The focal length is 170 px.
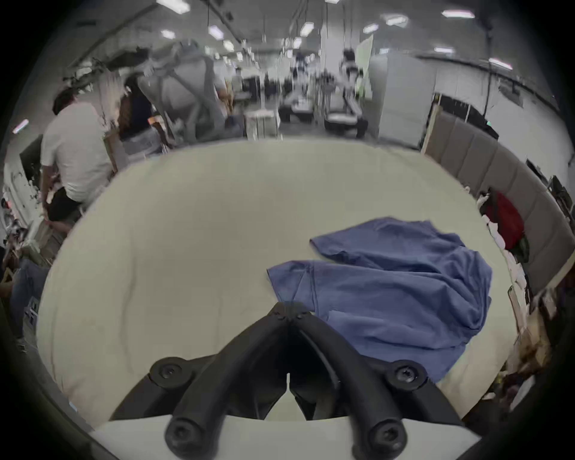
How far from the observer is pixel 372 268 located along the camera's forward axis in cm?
27.2

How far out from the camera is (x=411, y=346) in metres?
0.18

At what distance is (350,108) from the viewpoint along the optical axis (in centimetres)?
222.1

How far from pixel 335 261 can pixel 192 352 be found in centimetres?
27.9

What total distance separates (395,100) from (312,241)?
317.4 centimetres

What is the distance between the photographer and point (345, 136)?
93.56 inches

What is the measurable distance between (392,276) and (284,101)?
11.894 feet

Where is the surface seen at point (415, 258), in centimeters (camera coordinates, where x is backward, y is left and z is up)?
(-27.8, -25.6, -5.5)

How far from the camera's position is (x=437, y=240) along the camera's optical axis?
294mm

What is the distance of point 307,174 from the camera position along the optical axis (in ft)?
1.66

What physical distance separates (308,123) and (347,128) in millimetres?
1035

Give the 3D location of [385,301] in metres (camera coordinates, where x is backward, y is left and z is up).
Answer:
(-0.231, -0.158, -0.114)

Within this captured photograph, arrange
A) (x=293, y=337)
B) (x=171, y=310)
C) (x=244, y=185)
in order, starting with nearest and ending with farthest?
(x=293, y=337), (x=171, y=310), (x=244, y=185)

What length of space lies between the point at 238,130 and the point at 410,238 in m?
1.27

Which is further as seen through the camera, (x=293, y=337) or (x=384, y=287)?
(x=384, y=287)

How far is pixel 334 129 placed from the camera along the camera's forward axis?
2365 millimetres

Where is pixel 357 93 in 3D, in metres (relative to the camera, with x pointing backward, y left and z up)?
(-2.057, -1.139, 2.252)

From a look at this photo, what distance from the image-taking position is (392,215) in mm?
382

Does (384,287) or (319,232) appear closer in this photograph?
(384,287)

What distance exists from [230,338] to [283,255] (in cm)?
16.4

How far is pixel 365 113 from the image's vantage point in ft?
8.60

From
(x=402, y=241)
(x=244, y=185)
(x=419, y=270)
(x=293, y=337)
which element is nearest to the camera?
(x=293, y=337)

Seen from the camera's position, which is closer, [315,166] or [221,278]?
[221,278]
